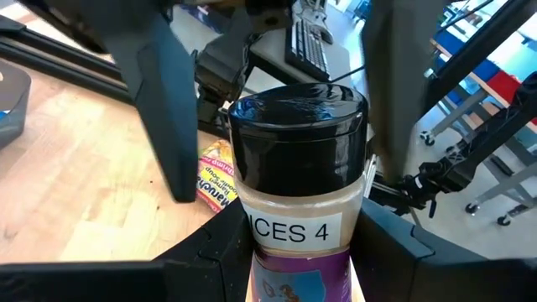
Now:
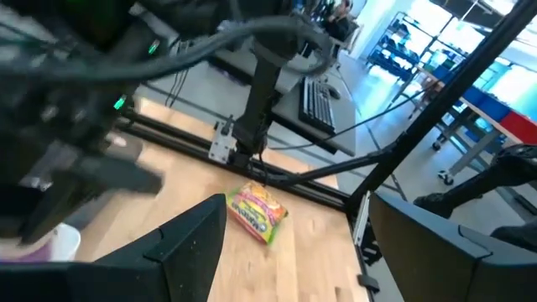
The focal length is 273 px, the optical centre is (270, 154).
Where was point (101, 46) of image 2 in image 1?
moved
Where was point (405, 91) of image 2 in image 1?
hidden
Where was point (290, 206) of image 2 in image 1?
hidden
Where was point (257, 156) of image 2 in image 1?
[230, 107]
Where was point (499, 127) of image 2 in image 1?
[486, 87]
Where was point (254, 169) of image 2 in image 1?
[226, 123]
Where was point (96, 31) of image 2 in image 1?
moved
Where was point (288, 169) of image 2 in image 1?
hidden
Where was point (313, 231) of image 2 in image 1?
hidden
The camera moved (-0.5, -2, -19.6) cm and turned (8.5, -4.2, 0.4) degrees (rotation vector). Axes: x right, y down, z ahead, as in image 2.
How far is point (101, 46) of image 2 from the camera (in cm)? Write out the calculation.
Same point in image 1: it moved, so can't triangulate
Estimated depth ~ 21.0 cm
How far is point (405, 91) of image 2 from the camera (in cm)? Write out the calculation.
Same point in image 1: hidden, so can't triangulate
Estimated depth ~ 511.4 cm
